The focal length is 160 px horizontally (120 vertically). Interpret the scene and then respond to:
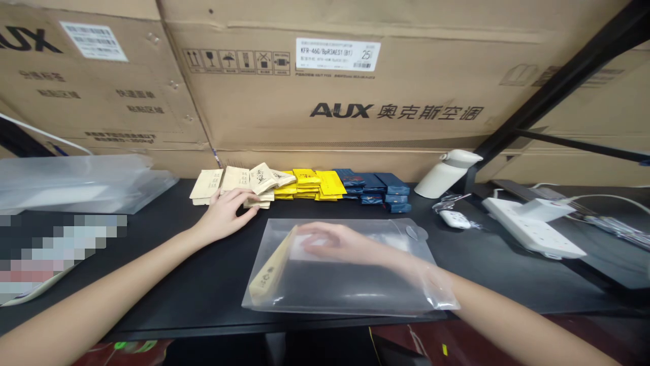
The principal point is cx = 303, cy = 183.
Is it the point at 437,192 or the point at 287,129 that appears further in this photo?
the point at 437,192

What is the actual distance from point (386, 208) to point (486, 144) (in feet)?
1.16

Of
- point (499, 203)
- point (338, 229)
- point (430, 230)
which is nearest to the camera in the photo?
point (338, 229)

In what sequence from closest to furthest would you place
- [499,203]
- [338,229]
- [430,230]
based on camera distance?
[338,229] → [430,230] → [499,203]

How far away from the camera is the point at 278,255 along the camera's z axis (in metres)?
0.23

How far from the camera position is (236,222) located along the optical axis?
0.912 ft

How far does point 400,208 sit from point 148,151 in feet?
2.13

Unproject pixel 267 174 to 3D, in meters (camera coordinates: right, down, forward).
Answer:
(-0.082, -0.027, 0.360)

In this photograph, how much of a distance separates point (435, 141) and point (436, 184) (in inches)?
5.96

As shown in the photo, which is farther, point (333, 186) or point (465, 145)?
point (465, 145)

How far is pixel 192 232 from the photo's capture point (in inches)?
9.89

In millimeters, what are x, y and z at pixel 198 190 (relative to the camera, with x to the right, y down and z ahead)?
(-250, 20, 377)

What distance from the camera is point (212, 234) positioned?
0.25 m

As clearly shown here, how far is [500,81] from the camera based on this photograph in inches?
12.31

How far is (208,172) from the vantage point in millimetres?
423

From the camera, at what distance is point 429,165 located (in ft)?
1.58

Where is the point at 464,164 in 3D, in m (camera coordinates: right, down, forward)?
(0.380, -0.061, 0.380)

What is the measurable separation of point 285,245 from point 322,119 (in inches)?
13.25

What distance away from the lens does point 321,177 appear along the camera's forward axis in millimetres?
400

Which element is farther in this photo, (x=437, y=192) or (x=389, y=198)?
(x=437, y=192)

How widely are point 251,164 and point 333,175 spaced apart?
23.0 centimetres

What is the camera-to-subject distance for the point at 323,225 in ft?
0.88

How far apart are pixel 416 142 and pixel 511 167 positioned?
0.39 metres
